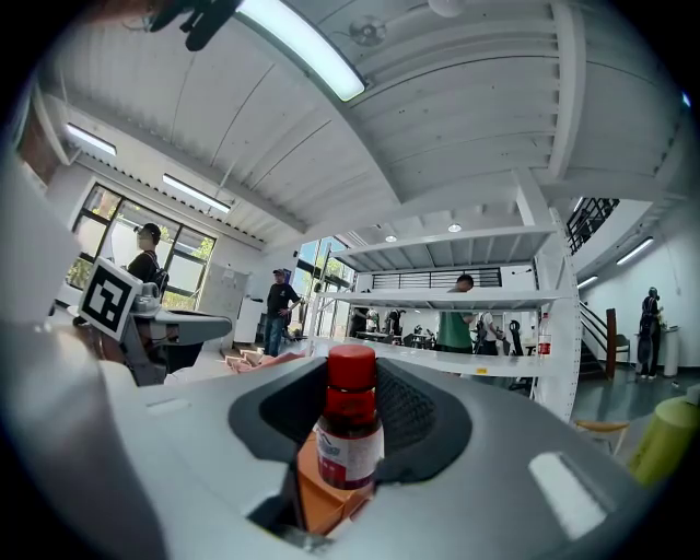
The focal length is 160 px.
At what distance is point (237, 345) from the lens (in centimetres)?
296.7

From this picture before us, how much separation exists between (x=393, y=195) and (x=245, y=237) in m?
3.561

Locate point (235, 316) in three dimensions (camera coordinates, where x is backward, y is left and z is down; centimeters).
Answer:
(-305.0, 249.0, 82.3)

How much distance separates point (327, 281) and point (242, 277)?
3.253 m

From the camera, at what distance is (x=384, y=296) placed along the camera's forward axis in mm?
1143

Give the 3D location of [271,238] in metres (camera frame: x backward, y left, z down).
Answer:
(-3.705, 1.950, -0.948)

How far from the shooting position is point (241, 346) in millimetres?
2974

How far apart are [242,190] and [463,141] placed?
274.3cm

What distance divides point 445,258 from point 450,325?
72.5 centimetres

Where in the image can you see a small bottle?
(350, 434)

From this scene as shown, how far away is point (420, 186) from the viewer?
1.710 meters

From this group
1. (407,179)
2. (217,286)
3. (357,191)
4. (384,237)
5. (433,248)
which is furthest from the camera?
(384,237)

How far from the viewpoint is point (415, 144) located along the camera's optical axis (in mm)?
1237

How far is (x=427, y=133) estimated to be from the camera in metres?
1.101

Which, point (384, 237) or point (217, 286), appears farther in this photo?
point (384, 237)

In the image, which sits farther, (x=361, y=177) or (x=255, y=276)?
(x=255, y=276)

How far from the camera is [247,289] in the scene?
144.27 inches

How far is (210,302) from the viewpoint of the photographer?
2654mm
